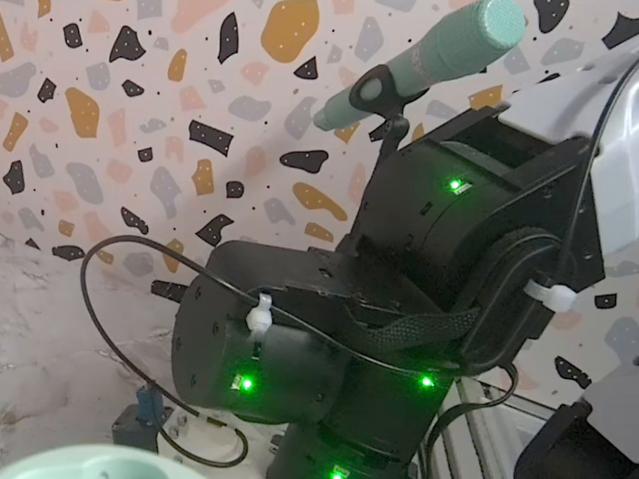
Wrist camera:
For this photo, is pixel (375, 286) or pixel (250, 283) closer to the camera?
Options: pixel (250, 283) | pixel (375, 286)
pixel (250, 283)
camera to pixel (77, 23) distance pls
Options: 1265 mm | 365 mm | 679 mm | 196 mm
679 mm
Pixel (369, 58) is how far from the camera?
Options: 699 mm | 3283 mm | 1515 mm
699 mm
